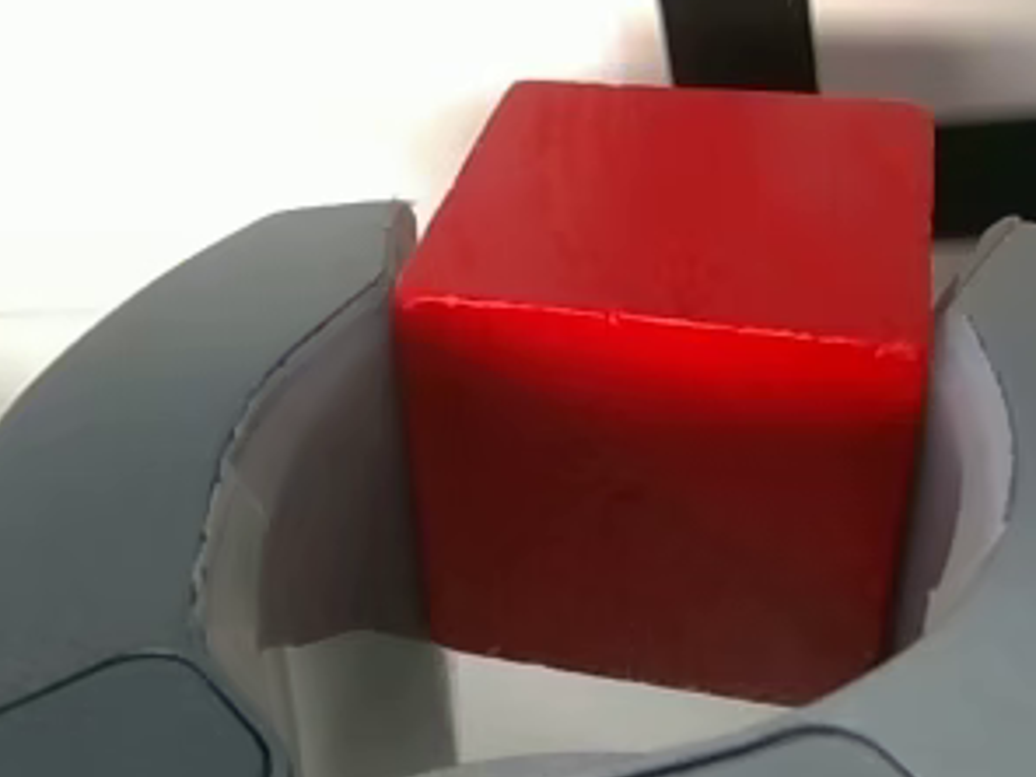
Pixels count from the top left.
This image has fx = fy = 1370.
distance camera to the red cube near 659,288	10.3 centimetres
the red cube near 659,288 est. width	3.9 centimetres
